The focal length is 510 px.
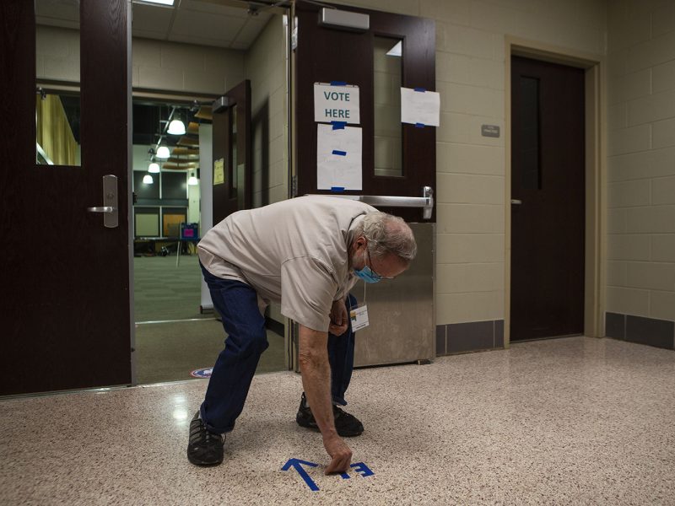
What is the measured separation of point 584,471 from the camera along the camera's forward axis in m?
1.57

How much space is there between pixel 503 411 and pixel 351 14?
213 cm

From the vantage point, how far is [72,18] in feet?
7.73

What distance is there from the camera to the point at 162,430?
195 cm

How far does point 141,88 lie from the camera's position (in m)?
4.64

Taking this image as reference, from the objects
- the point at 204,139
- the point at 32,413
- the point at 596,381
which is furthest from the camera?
the point at 204,139

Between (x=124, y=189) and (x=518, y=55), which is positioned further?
(x=518, y=55)

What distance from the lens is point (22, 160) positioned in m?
2.31

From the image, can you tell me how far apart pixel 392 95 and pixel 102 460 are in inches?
91.8

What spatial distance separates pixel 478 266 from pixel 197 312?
3.00 metres

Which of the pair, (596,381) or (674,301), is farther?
(674,301)

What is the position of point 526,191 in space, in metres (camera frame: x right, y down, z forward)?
(1.32, -0.43, 3.55)

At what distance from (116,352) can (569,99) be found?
3.42 m

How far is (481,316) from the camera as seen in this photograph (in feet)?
10.8

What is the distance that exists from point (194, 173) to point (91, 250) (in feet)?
58.0

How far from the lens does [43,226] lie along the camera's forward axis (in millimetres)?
2345

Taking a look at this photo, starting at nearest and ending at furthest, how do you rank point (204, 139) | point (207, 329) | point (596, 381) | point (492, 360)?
point (596, 381) → point (492, 360) → point (207, 329) → point (204, 139)

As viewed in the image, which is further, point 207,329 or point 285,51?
point 207,329

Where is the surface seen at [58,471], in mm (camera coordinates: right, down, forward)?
(-857, 673, 1602)

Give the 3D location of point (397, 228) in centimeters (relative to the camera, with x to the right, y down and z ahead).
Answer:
(17, -7, 143)

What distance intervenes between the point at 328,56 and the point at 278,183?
1.30 meters

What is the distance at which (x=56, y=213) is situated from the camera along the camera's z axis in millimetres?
2361

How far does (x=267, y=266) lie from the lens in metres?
1.64
